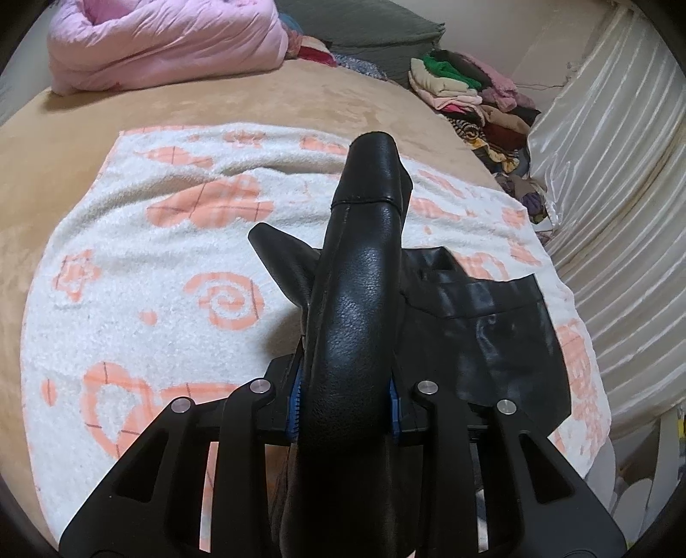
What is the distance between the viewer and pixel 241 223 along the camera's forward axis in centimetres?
27.4

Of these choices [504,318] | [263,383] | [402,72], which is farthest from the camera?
[402,72]

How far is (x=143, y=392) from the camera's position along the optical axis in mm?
145

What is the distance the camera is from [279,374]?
0.292 feet

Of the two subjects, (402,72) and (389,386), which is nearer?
(389,386)

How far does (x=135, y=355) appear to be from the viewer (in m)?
0.157

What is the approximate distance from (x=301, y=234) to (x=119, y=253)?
20.8 cm

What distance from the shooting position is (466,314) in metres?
0.271

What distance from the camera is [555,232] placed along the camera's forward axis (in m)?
1.315

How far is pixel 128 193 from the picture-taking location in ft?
0.724

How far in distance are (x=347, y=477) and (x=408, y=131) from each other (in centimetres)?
88.2

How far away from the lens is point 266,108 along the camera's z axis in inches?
19.53

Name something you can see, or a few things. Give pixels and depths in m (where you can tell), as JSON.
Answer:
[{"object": "pink quilt", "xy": [171, 39]}, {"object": "black leather garment", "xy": [365, 309], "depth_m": 0.093}, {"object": "tan bed", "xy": [257, 98], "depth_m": 0.518}, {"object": "pale curtain", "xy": [612, 171]}]

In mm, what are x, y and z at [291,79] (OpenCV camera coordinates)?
(-175, -665, 715)

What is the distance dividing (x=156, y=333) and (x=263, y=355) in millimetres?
96

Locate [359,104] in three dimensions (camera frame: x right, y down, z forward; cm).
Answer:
(5.6, -56.2, 74.8)

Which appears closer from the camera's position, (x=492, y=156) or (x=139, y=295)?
(x=139, y=295)

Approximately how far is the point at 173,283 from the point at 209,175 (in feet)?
0.475
